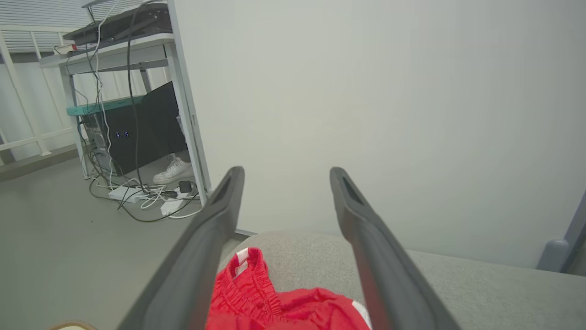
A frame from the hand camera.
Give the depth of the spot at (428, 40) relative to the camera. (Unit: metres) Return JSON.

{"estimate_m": 0.432}

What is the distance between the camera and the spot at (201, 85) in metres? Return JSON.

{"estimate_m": 0.675}

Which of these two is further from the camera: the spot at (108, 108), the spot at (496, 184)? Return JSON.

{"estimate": "spot at (108, 108)"}

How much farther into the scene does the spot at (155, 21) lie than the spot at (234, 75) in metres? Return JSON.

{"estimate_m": 0.159}

